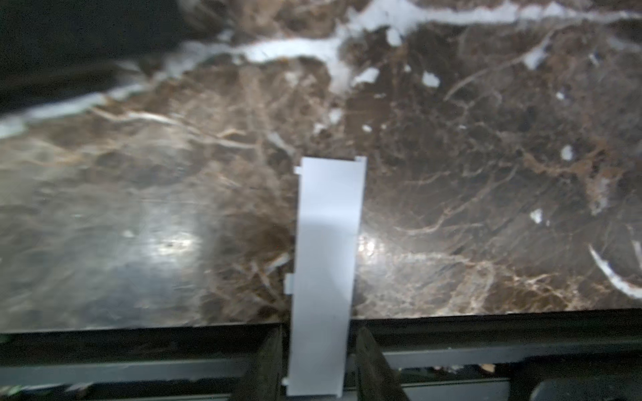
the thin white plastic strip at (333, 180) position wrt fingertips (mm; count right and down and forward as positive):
(5, -58, 18)
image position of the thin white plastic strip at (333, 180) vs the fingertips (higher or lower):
higher
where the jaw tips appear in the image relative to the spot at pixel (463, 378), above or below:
above
